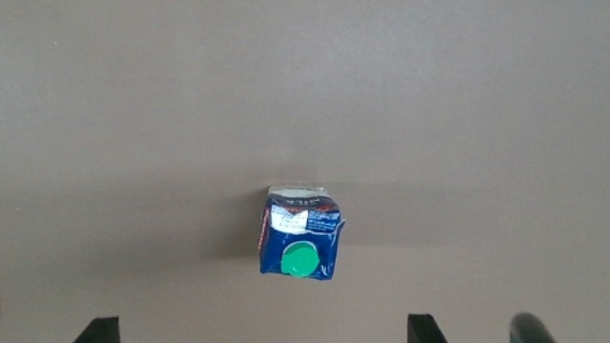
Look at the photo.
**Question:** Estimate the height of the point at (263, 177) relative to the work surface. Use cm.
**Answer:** About 0 cm

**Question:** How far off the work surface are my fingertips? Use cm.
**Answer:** About 47 cm

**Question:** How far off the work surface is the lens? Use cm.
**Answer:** About 63 cm

